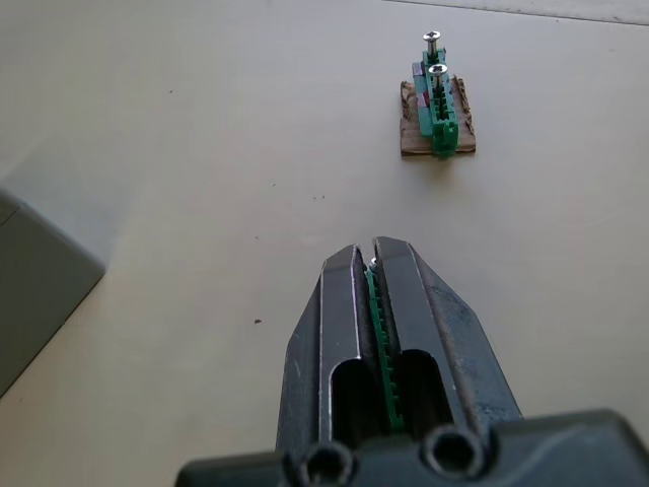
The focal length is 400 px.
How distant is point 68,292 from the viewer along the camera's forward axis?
0.128m

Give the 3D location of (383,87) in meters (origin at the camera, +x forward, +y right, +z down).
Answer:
(0.156, 0.023, -0.061)

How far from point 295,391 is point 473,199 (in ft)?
0.294

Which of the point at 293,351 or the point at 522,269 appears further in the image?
the point at 522,269

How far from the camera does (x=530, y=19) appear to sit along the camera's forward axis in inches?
6.70

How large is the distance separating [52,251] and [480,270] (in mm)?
128

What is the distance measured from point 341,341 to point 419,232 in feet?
0.205

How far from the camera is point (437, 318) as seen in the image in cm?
6.6

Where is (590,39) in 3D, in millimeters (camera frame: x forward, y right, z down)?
(159, 108, -83)

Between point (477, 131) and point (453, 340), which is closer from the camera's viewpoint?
point (453, 340)

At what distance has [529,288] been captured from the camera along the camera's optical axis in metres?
0.105

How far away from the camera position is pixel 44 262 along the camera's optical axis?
12.0 centimetres

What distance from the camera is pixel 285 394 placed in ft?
0.208

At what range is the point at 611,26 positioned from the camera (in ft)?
0.530

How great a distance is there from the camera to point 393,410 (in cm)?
6.4

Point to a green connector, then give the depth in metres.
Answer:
(383, 345), 0.068 metres

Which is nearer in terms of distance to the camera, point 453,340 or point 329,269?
point 453,340

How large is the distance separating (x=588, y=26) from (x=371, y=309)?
0.558ft
